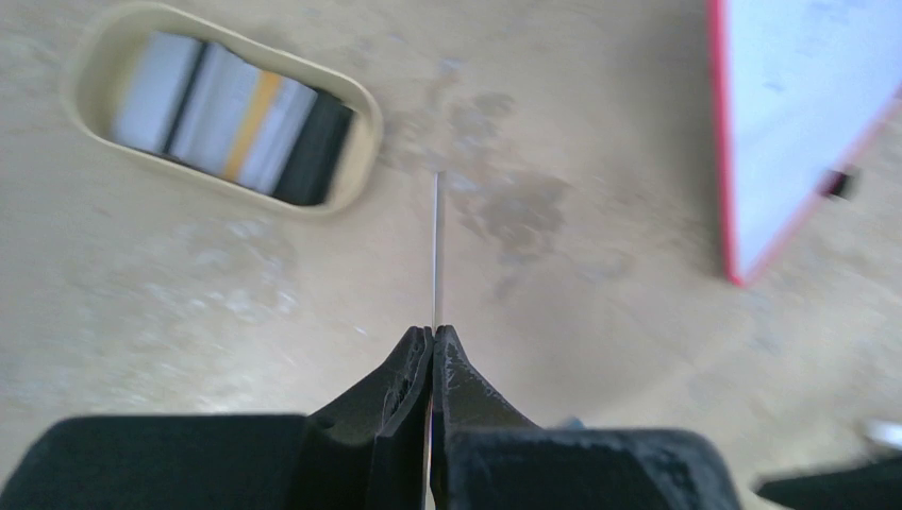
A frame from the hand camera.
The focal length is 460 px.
Q1. how long is the tan tray
(A) 13 cm (B) 22 cm
A1. (B) 22 cm

Q2. The tan tray: how wide?
(A) 8 cm (B) 11 cm
A2. (B) 11 cm

Q3. Tell me the distance between the camera and the tan tray.
(A) 32 cm (B) 14 cm (C) 21 cm (D) 9 cm
A3. (A) 32 cm

